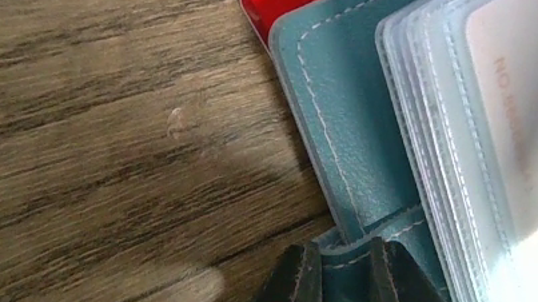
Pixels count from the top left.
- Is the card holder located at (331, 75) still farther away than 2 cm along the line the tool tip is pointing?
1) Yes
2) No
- 2) No
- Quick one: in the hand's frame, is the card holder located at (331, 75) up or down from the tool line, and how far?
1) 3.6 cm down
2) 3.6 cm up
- 2) 3.6 cm up
